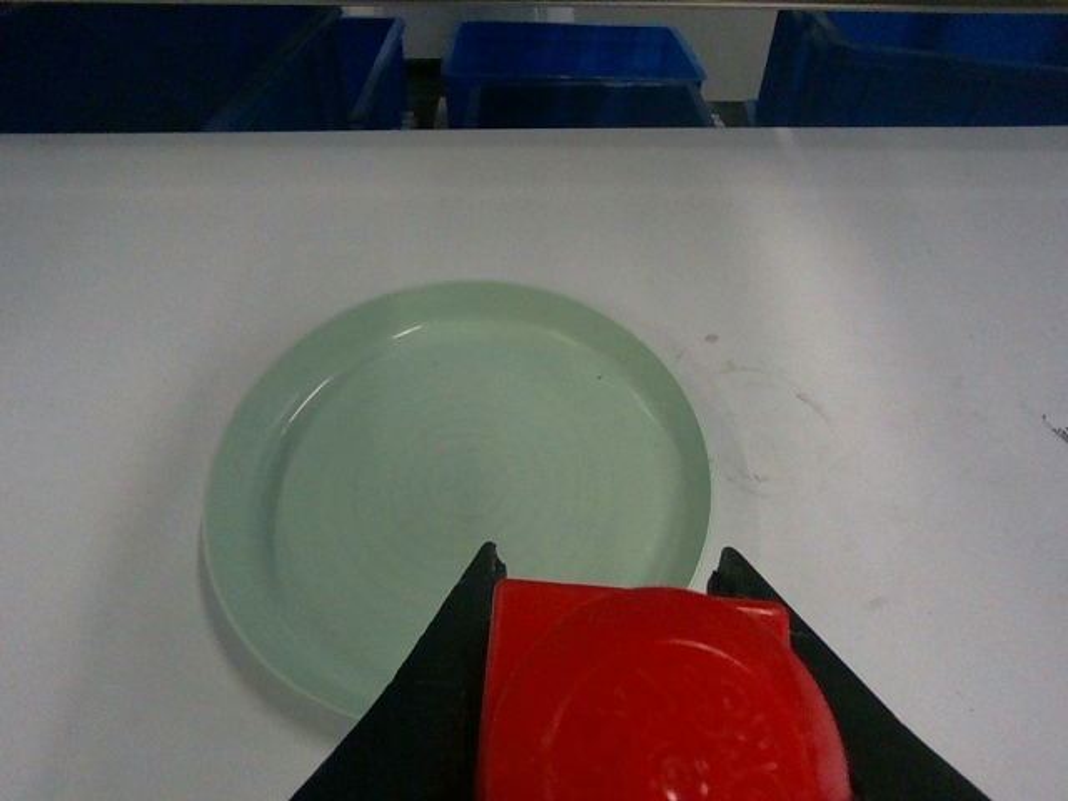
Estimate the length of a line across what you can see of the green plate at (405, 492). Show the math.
Physical size: about 18.4 cm
Endpoints: (208, 572), (677, 383)
Apparent size = sqrt((677 - 208)^2 + (572 - 383)^2) = 506 px
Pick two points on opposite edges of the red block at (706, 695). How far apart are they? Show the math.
Physical size: about 3.0 cm
Endpoints: (499, 695), (821, 695)
Apparent size = 821 - 499 = 322 px
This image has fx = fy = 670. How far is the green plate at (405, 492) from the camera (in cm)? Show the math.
Distance = focal length * physical size / apparent size = 670 * 18.4 / 506 = 24.4 cm
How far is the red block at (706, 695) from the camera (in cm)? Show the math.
Distance = focal length * physical size / apparent size = 670 * 3.0 / 322 = 6.2 cm
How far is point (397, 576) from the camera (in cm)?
23.8
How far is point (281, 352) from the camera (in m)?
0.299
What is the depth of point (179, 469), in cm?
26.2
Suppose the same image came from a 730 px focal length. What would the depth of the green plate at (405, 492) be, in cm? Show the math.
Distance = focal length * physical size / apparent size = 730 * 18.4 / 506 = 26.5 cm
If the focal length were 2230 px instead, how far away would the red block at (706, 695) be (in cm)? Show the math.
Distance = focal length * physical size / apparent size = 2230 * 3.0 / 322 = 20.8 cm
